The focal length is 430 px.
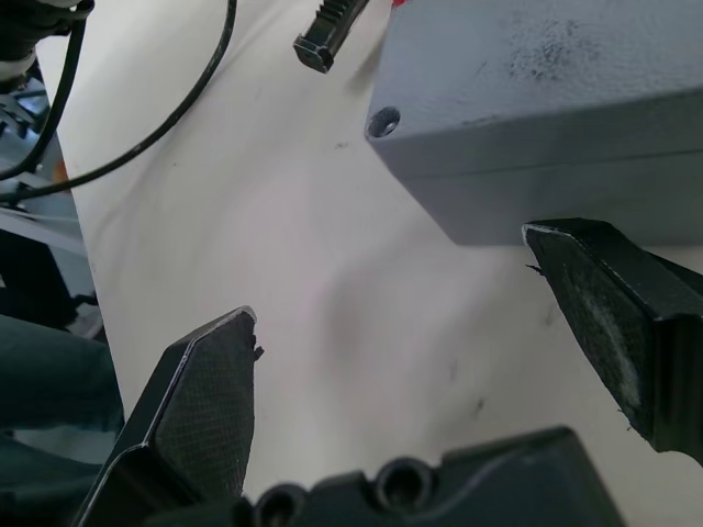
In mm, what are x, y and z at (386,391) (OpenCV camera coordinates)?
(10, 37, 121)

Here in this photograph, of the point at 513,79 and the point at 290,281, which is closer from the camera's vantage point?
the point at 513,79

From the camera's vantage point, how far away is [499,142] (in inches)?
3.05

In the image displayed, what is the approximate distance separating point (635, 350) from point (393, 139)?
2.16 inches

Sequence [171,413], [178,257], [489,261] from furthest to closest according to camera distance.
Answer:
1. [178,257]
2. [489,261]
3. [171,413]

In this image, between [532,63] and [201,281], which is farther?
[201,281]

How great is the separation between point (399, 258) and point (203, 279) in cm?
8.2

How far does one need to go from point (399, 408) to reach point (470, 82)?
83 millimetres

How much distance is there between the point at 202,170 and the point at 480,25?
0.494 feet

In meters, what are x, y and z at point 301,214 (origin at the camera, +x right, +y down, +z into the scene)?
(-0.019, -0.018, 0.165)

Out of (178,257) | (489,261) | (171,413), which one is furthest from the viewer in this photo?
(178,257)

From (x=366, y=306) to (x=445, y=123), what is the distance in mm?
70

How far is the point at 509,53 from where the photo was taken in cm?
7.9

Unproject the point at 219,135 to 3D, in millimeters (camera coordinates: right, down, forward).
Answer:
(-64, -61, 208)

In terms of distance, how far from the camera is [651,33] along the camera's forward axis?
2.59 inches

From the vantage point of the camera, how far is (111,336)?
0.178 metres

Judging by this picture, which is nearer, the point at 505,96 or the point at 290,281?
the point at 505,96

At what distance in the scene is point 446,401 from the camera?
114mm

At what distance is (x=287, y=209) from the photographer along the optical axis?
170 mm

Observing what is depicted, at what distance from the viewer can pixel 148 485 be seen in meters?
0.064

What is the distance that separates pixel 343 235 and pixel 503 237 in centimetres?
5.8

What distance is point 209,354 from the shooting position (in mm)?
82

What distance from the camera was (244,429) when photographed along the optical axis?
87 mm
